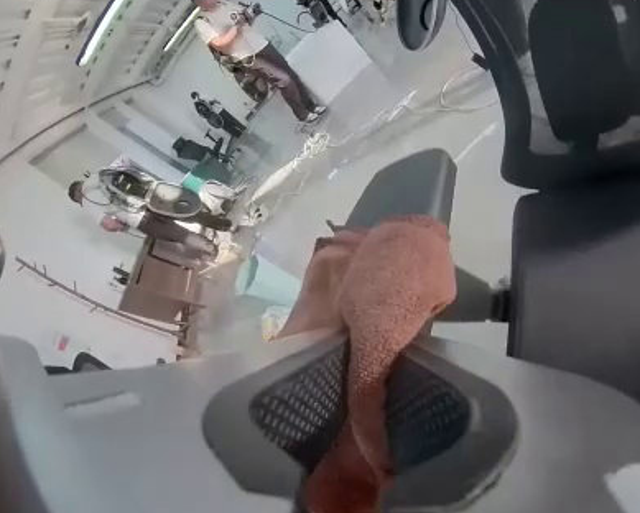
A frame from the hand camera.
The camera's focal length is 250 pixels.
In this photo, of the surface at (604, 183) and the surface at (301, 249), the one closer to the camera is the surface at (604, 183).
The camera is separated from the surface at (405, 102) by 5 feet.
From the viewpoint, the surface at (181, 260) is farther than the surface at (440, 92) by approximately 5 feet.
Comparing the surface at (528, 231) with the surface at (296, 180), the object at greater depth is the surface at (296, 180).
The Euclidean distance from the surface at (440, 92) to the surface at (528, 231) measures 5 feet.
